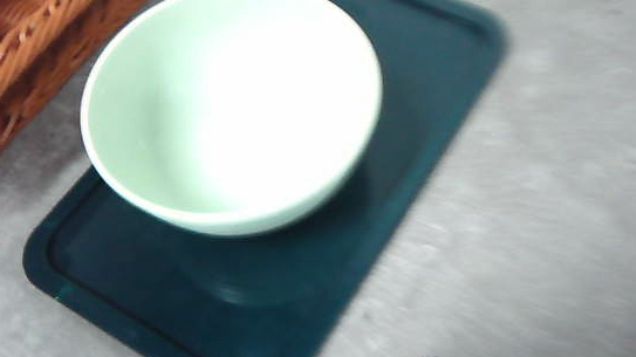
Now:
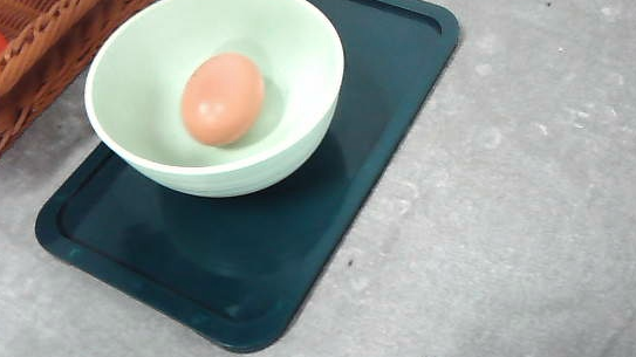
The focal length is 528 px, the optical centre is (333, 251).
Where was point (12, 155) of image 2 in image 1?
[0, 166]
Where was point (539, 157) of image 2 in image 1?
[587, 202]
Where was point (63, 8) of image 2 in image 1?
[55, 7]
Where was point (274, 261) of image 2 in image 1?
[283, 311]
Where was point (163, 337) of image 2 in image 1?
out of view
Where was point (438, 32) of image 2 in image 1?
[482, 42]
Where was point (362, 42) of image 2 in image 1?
[393, 50]
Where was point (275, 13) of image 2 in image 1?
[296, 25]
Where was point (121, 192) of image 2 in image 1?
[118, 218]
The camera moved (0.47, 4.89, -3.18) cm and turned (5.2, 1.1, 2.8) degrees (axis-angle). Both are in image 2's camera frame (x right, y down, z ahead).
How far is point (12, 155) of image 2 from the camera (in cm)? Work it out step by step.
In image 1: (0, 166)
Lens distortion: small
Corrected for the turn = (0, 166) rotated by (-5.2, -1.1, -2.8) degrees = (-14, 230)
Shift in y = 230 − 155 = 75 px
Pixels from centre = 230 − 251 = -21 px
Depth = (focal length × move down − pixels from centre × move ahead) ÷ shift = (528 × 4.89 − (-21) × (-3.18)) ÷ 75 = (2581.92 − 66.78) ÷ 75 = 2515.14 ÷ 75 = 33.5 cm
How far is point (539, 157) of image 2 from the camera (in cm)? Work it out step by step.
In image 1: (587, 202)
Lens distortion: small
Corrected for the turn = (587, 202) rotated by (-5.2, -1.1, -2.8) degrees = (572, 238)
Shift in y = 238 − 157 = 81 px
Pixels from centre = 238 − 251 = -13 px
Depth = (focal length × move down − pixels from centre × move ahead) ÷ shift = (528 × 4.89 − (-13) × (-3.18)) ÷ 81 = (2581.92 − 41.34) ÷ 81 = 2540.58 ÷ 81 = 31.4 cm
